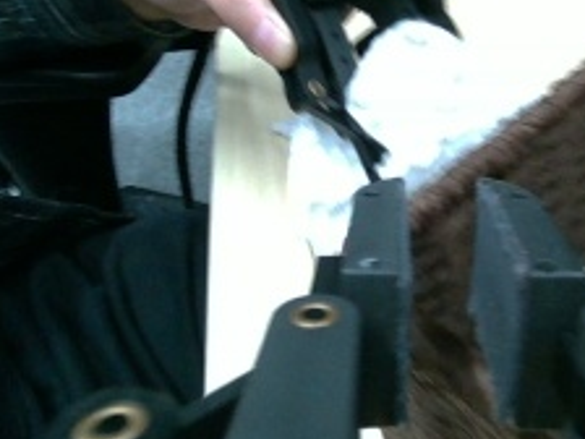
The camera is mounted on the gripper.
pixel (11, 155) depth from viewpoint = 44.9 cm
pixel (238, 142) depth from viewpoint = 34.2 cm
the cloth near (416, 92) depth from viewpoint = 19.0 cm
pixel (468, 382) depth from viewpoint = 9.7 cm
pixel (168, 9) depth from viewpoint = 27.7 cm
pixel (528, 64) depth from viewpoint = 33.4 cm
